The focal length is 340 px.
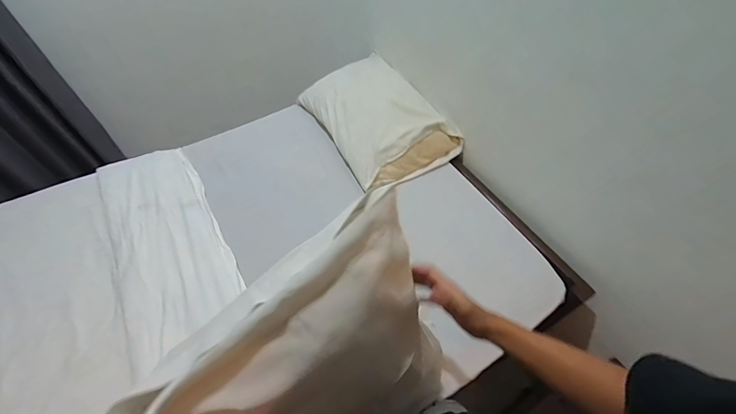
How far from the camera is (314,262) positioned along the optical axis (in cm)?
49.3

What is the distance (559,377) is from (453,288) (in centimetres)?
19.1

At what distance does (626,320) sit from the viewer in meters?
0.958

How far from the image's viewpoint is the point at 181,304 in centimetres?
89.7

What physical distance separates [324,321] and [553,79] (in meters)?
0.644

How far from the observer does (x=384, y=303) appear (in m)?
0.505

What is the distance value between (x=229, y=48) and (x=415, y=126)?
91.5cm

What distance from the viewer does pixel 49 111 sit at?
1322mm

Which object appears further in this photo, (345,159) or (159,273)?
(345,159)

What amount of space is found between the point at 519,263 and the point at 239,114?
135.1 cm

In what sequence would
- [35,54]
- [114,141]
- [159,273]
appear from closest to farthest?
1. [159,273]
2. [35,54]
3. [114,141]

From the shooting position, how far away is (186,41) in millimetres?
1404

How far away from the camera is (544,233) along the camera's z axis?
3.594ft

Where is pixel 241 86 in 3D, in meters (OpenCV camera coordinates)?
(-0.578, -0.551, 1.526)

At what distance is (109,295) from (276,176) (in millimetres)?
716

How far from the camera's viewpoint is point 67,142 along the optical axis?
4.628 ft

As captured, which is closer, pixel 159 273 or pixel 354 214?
pixel 354 214

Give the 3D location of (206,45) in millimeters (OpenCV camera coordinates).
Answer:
(-685, -689, 1426)

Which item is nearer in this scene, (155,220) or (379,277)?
(379,277)

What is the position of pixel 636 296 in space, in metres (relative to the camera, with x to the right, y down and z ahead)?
(0.750, 0.250, 0.935)

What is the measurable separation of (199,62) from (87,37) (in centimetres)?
39.7

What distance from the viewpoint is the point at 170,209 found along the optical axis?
108.2 centimetres

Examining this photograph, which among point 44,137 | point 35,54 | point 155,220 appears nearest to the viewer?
point 155,220
